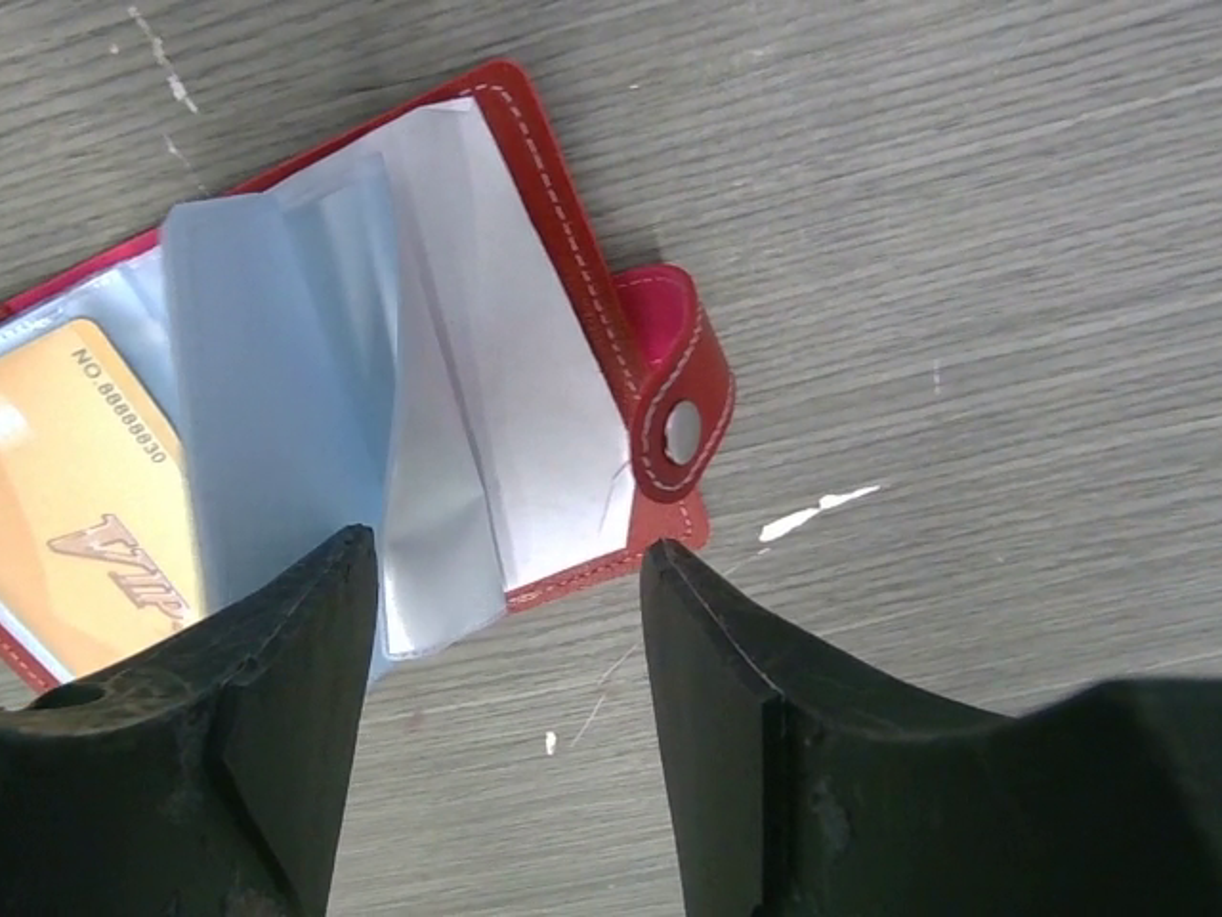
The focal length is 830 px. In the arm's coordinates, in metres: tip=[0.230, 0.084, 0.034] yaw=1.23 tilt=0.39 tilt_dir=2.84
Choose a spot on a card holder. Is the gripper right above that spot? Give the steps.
Card holder: at (432, 415)
Where the gripper would land: (509, 509)
Gap right in the image ≈ -0.014 m
Gap up in the image ≈ 0.022 m
Image right, in the arm's axes = (cos(yaw), sin(yaw)) = (cos(1.23), sin(1.23)) = (0.334, 0.942)
Image up, in the arm's axes = (-sin(yaw), cos(yaw)) = (-0.942, 0.334)
Move = gap right × image right + gap up × image up = -0.014 × (0.334, 0.942) + 0.022 × (-0.942, 0.334) = (-0.025, -0.006) m
Target = tip + move = (0.230, 0.084) + (-0.025, -0.006) = (0.205, 0.078) m
Length of the move = √((-0.025)² + (-0.006)²) = 0.026 m
Lined up (within 0.02 m)? 0.026 ≥ 0.02, so no
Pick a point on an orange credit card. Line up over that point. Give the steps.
Orange credit card: at (27, 457)
Where the gripper would land: (509, 509)
Gap right in the image ≈ -0.091 m
Gap up in the image ≈ 0.013 m
Image right, in the arm's axes = (cos(yaw), sin(yaw)) = (cos(1.23), sin(1.23)) = (0.334, 0.942)
Image up, in the arm's axes = (-sin(yaw), cos(yaw)) = (-0.942, 0.334)
Move = gap right × image right + gap up × image up = -0.091 × (0.334, 0.942) + 0.013 × (-0.942, 0.334) = (-0.043, -0.081) m
Target = tip + move = (0.230, 0.084) + (-0.043, -0.081) = (0.187, 0.003) m
Length of the move = √((-0.043)² + (-0.081)²) = 0.092 m
Lined up already (within 0.02 m)? 0.092 ≥ 0.02, so no
